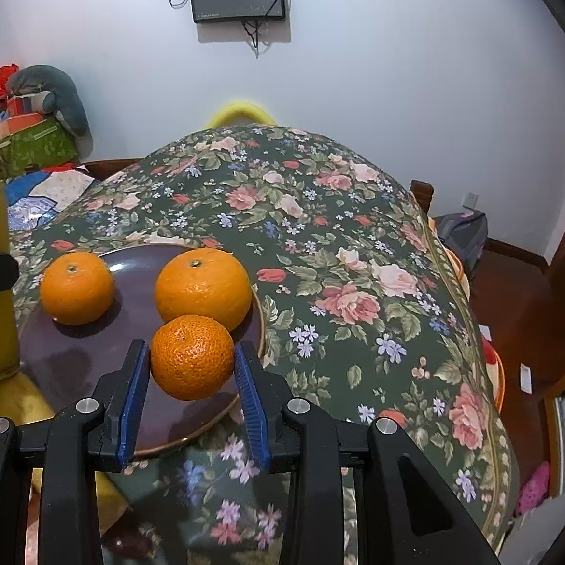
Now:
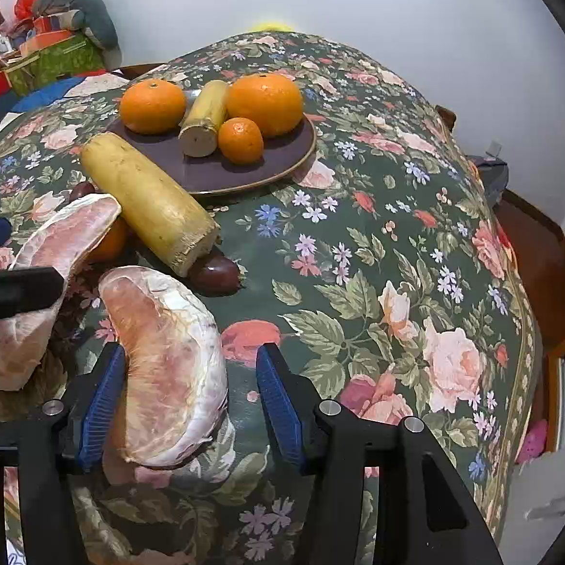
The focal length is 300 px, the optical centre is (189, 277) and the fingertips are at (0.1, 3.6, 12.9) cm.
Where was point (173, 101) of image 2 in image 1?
[94, 293]
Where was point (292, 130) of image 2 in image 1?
[240, 320]
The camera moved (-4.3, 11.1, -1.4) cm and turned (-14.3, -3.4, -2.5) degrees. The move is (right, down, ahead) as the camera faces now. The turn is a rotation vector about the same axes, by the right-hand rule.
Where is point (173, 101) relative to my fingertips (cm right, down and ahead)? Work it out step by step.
In image 1: (94, 293)
Lens distortion: too large to triangulate
Estimated depth ~ 23.8 cm
Right of the camera ~ -1.4 cm
Down from the camera ~ -16.0 cm
Offset = (right, down, depth) - fingertips = (-1.4, -16.0, 23.8) - (0.1, 3.6, 12.9) = (-1.5, -19.6, 10.9) cm
Between the fingers? no
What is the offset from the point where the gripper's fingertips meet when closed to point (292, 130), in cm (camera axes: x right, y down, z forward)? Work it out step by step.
In image 1: (240, 320)
Lens distortion: too large to triangulate
Estimated depth ~ 22.7 cm
Right of the camera ~ 9.0 cm
Down from the camera ~ -12.9 cm
Offset = (right, down, depth) - fingertips = (9.0, -12.9, 22.7) - (0.1, 3.6, 12.9) = (8.9, -16.5, 9.8) cm
Between the fingers? no
